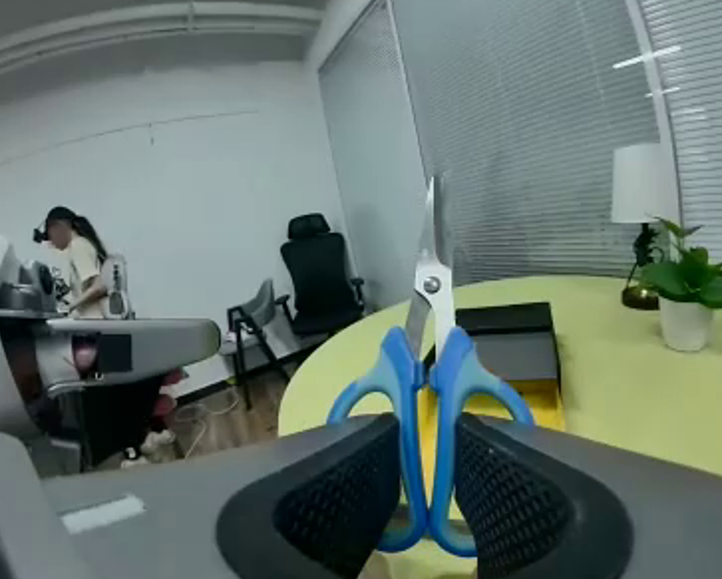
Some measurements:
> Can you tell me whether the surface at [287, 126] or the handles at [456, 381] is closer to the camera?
The handles at [456, 381].
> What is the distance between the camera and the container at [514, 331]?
48 cm.
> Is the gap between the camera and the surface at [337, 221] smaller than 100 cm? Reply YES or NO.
NO.
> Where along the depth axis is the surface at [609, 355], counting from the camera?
41 cm.
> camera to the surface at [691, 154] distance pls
44 cm.
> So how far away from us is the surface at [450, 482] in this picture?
10 cm.
